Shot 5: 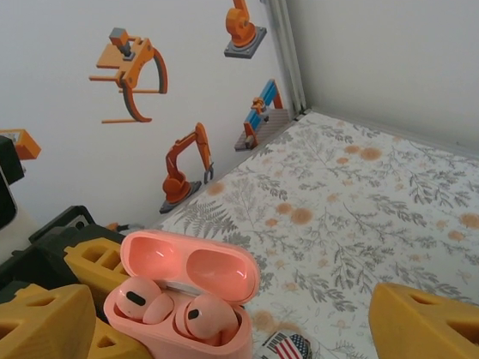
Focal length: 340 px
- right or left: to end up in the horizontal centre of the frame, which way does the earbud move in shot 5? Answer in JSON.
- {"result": "right"}
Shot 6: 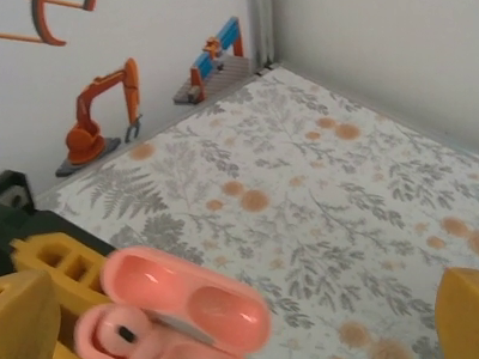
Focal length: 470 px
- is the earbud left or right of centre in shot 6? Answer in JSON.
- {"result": "left"}
